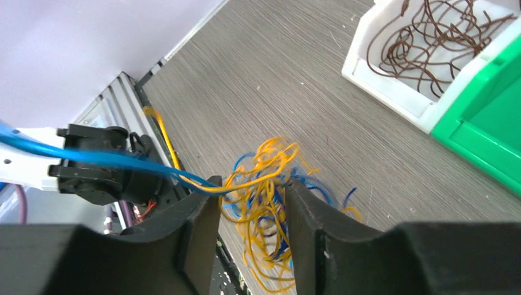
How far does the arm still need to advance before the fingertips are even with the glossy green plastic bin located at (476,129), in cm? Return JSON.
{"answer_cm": 7.6}
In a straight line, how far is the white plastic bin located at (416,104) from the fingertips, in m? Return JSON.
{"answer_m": 0.204}
